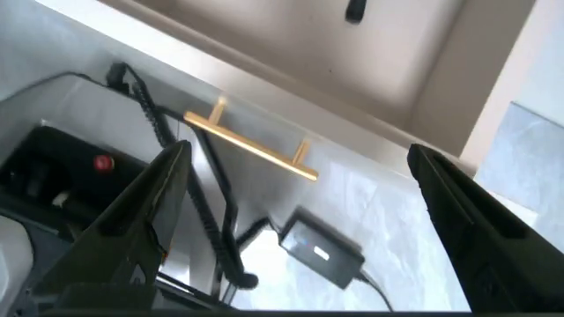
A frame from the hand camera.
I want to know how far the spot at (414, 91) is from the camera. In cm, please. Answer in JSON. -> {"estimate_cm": 37.5}
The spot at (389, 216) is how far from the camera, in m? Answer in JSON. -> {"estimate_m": 0.786}
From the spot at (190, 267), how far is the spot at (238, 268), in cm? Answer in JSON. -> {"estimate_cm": 8.9}
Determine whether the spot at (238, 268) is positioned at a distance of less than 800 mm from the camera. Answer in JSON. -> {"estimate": true}
